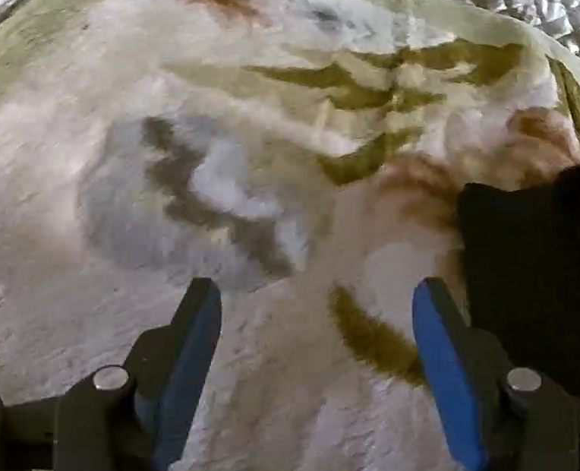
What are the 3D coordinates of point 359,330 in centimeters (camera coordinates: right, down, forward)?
(2.6, 3.7, 17.6)

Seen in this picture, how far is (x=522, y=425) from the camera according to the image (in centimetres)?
6.9

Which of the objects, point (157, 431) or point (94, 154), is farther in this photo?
point (94, 154)

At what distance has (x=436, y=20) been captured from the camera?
0.36 m

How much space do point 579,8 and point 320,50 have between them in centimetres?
35.0

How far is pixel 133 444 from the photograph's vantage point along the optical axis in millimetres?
70

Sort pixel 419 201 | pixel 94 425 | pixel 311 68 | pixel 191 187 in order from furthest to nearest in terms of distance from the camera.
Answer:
1. pixel 311 68
2. pixel 419 201
3. pixel 191 187
4. pixel 94 425

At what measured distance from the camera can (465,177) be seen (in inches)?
9.85

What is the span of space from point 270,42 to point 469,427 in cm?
24.4

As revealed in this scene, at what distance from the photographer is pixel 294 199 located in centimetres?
20.2

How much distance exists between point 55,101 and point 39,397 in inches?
5.04

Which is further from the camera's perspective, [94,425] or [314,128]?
[314,128]

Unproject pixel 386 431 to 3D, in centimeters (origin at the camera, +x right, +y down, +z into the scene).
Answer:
(3.2, 6.9, 15.1)

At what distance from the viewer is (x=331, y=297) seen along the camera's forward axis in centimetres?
18.1

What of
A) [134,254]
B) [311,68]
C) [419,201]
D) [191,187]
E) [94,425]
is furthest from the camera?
[311,68]

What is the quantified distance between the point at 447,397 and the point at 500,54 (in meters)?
0.35

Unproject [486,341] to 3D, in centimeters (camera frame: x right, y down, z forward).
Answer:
(4.2, 2.4, 9.3)

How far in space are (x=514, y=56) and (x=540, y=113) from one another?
0.268 ft

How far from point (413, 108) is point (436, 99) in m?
0.02

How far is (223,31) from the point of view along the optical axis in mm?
252

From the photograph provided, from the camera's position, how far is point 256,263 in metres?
0.17

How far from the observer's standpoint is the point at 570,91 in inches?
13.40

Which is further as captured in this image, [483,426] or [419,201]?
[419,201]
